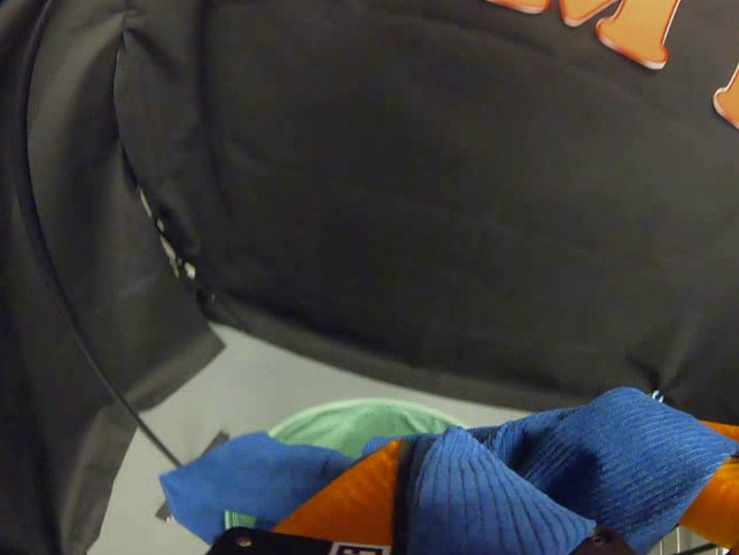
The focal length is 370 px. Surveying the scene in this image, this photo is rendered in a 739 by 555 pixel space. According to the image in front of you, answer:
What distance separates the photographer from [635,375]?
2.687 feet

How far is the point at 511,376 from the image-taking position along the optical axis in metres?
0.885

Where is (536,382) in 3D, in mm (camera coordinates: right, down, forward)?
(444, 325, 885)

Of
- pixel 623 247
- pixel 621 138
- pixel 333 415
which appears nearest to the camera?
pixel 333 415

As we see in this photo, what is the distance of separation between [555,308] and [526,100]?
1.648 feet

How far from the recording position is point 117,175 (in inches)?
23.93

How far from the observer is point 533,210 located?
2.043 ft

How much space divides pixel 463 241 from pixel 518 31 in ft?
1.522

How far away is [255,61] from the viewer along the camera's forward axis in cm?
55.4

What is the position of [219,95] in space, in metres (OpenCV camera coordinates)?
(-0.312, -0.401, 0.603)

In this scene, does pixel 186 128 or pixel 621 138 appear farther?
pixel 186 128

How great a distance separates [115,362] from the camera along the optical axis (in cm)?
63.9

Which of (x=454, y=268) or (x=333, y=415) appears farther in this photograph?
(x=454, y=268)

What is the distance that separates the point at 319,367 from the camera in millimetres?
888

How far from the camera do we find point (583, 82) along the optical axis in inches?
18.26

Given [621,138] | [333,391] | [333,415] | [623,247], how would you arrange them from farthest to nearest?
[333,391]
[623,247]
[621,138]
[333,415]

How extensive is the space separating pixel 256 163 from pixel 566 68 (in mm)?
609

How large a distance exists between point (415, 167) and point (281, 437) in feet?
1.727

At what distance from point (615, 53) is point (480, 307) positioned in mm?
655

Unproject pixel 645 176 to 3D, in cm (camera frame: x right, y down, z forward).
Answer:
(51.0, -22.1, 52.5)

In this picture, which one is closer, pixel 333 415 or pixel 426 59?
pixel 333 415

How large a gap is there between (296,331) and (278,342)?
0.058 meters

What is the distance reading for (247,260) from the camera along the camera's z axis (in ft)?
2.689
